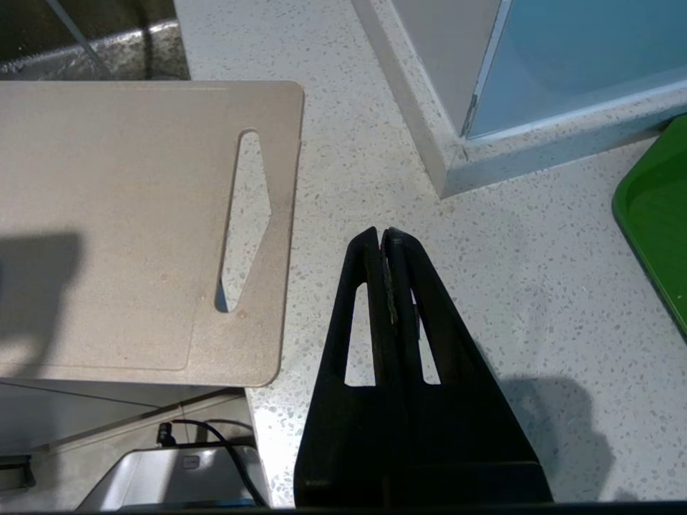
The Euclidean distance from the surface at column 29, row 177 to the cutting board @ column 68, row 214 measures 5.5 cm.
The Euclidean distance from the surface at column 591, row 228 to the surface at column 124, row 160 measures 39.1 cm.
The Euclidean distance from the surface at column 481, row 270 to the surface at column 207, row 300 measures 20.9 cm.
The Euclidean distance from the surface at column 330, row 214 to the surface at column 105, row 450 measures 101.3 cm.
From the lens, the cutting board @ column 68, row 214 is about 37.9 cm away.
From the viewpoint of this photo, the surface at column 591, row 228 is 36.3 cm away.
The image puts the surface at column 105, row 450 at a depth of 107.0 cm.
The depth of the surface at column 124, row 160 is 39.6 cm.
